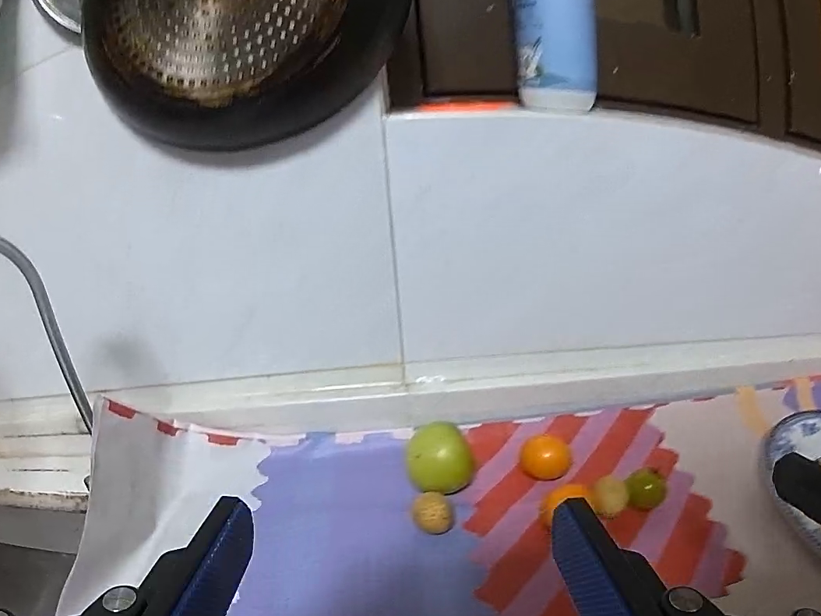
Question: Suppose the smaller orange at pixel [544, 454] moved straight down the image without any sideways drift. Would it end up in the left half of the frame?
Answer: no

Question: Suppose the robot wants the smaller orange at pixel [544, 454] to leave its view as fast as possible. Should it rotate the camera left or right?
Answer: left

